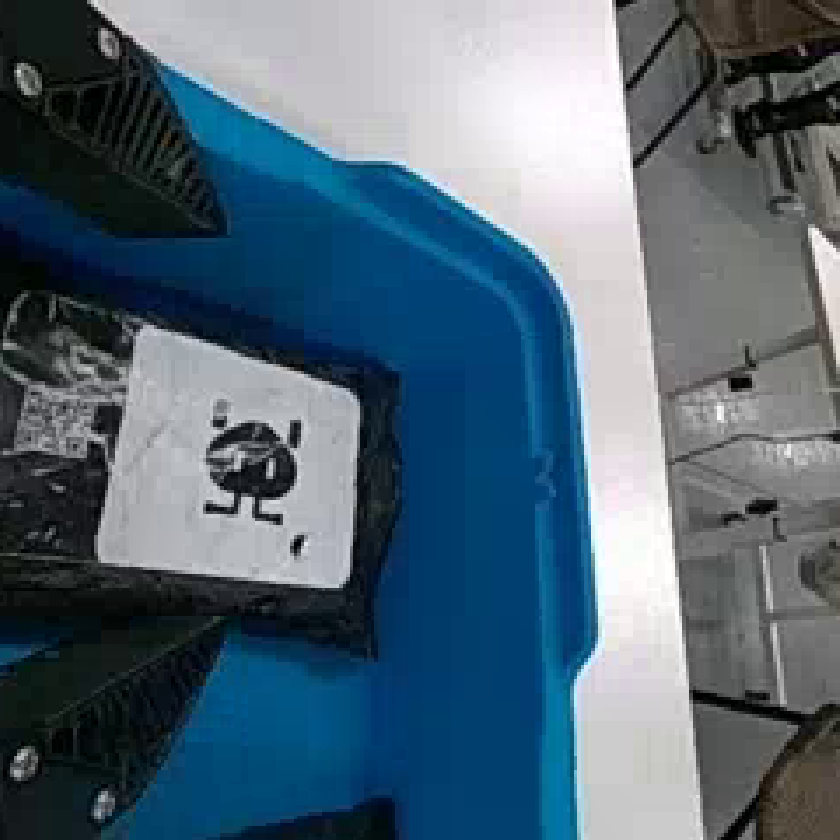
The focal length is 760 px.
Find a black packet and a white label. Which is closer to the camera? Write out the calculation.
Black packet: at (8, 344), depth ≈ 15.7 cm
White label: at (229, 505), depth ≈ 18.5 cm
Depths: 15.7 < 18.5
Closer: black packet
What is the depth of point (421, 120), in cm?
34.5
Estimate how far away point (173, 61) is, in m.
0.254
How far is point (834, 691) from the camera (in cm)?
257.3
